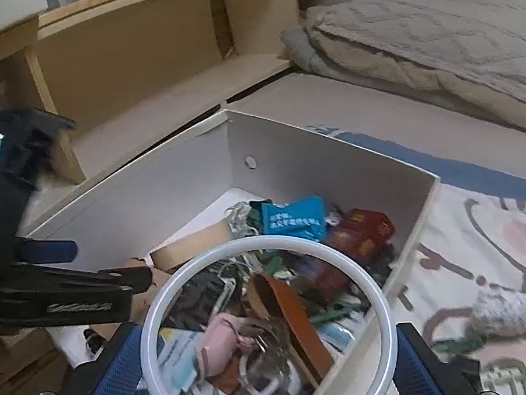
Question: Which is the more faraway one, the box or the pink pouch at x=218, y=342?
Answer: The box

Question: How wide is the pink pouch at x=218, y=342 from the gripper's point of view in cm? Round it.
Answer: 3 cm

